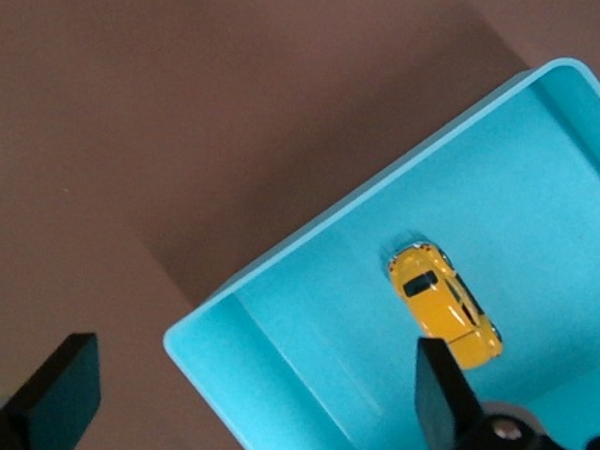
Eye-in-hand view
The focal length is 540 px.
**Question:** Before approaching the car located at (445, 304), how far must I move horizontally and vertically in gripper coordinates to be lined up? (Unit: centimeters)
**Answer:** 11.9 centimeters right, 7.6 centimeters down.

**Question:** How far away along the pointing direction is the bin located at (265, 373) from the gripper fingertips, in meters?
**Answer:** 0.258 meters.

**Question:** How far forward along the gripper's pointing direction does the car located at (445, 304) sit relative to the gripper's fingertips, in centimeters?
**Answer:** 21.9 centimeters.

